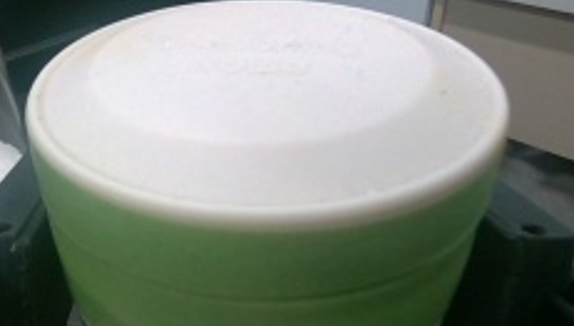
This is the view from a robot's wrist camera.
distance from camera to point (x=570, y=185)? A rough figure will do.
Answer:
1.84 m
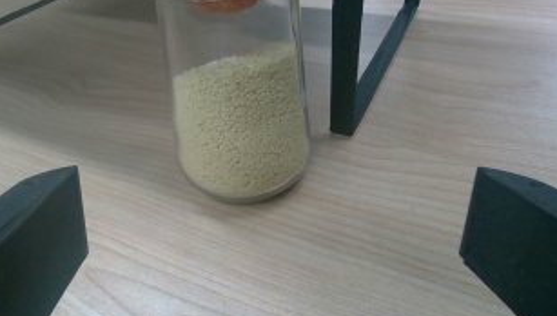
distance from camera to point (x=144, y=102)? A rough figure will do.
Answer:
0.26 m
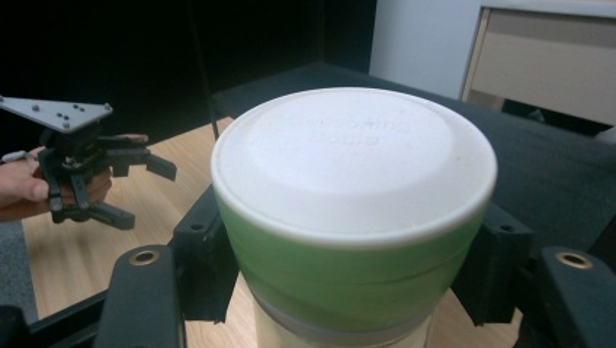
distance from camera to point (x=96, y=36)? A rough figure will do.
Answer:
0.95 m
